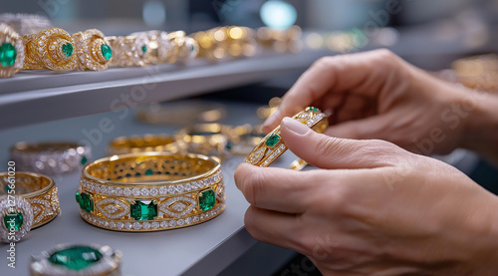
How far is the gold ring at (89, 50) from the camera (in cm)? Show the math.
Edges: (92, 29), (92, 70)
True size ≈ 2.0 cm
Apparent size = 70 - 29 = 41 px
Focal length ≈ 690 px
Distance = focal length × true size / apparent size = 690 × 2.0 / 41 = 33.7 cm
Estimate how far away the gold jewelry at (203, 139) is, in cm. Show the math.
Edges: (175, 134), (231, 147)
True size ≈ 3.6 cm
Apparent size = √((231 - 175)² + (147 - 134)²) = 57 px
Distance = focal length × true size / apparent size = 690 × 3.6 / 57 = 43.6 cm
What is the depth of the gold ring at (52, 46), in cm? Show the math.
Edges: (24, 49), (74, 49)
True size ≈ 2.3 cm
Apparent size = 74 - 24 = 50 px
Distance = focal length × true size / apparent size = 690 × 2.3 / 50 = 31.7 cm
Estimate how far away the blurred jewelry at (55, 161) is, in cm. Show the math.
Edges: (9, 158), (89, 158)
True size ≈ 4.5 cm
Apparent size = 89 - 9 = 80 px
Distance = focal length × true size / apparent size = 690 × 4.5 / 80 = 38.8 cm
